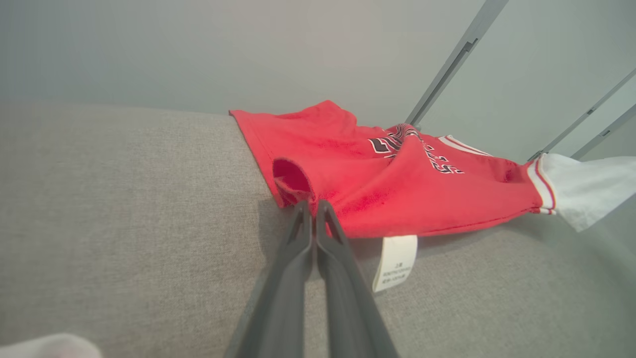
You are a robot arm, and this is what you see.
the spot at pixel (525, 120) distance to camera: 93.4 centimeters
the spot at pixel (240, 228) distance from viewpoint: 16.6 centimeters
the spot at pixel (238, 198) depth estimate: 18.5 centimeters
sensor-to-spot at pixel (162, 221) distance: 15.2 centimeters
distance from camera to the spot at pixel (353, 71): 55.2 centimeters
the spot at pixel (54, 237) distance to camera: 12.4 centimeters
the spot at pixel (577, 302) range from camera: 25.0 centimeters
